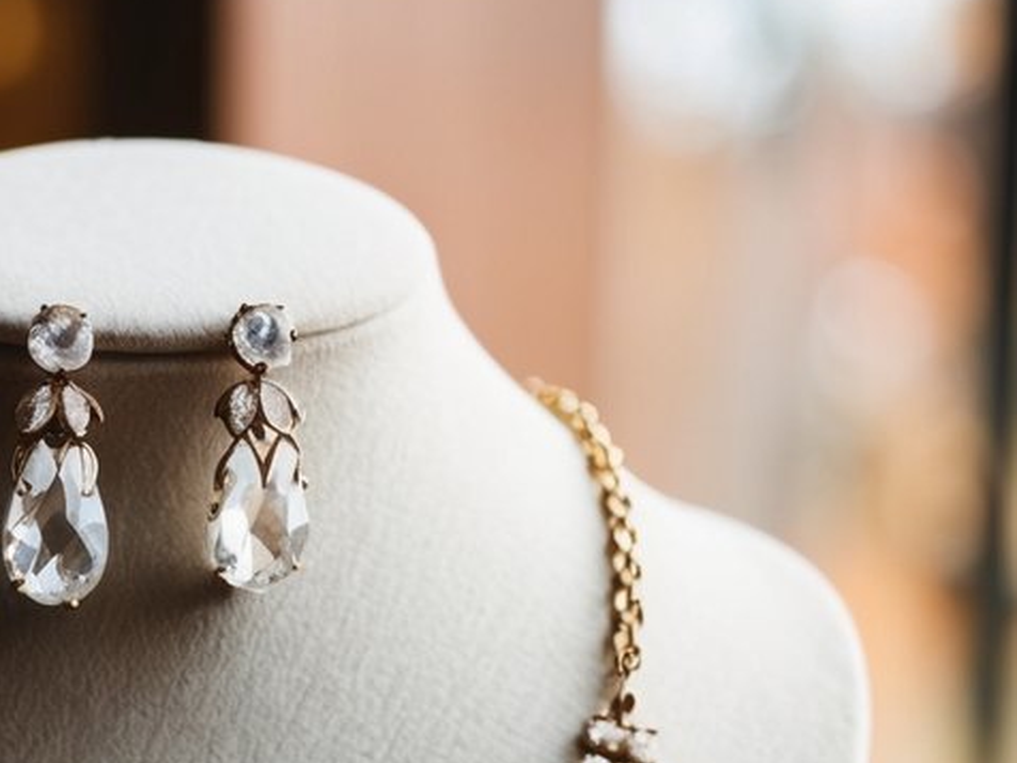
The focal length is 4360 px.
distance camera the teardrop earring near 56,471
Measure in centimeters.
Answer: Somewhere near 60.5 centimeters.
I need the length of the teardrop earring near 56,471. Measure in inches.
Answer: Estimated 1.7 inches.
